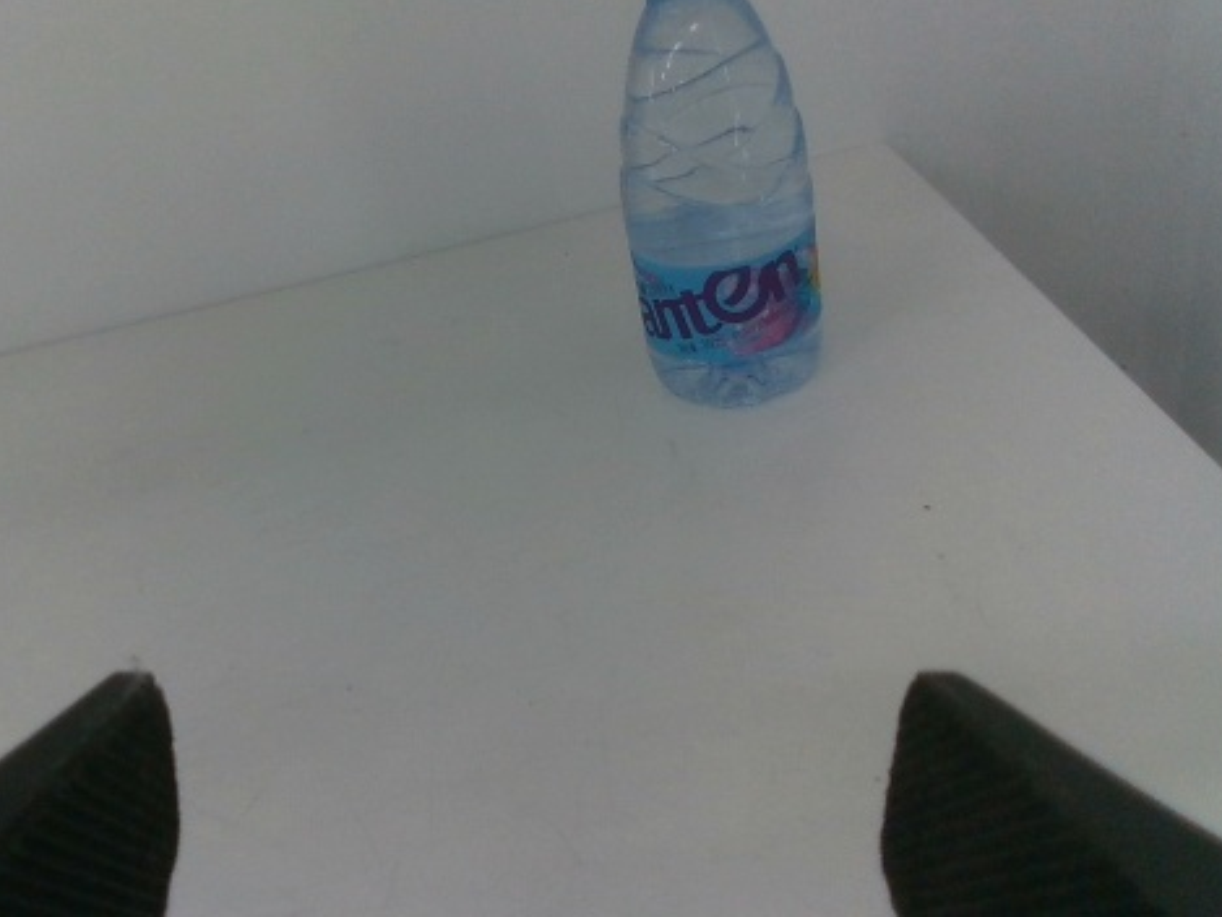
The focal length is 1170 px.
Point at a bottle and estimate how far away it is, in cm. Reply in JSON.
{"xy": [715, 173], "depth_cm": 39.1}
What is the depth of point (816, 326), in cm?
43.1
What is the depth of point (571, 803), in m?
0.301
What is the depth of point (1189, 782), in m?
0.267
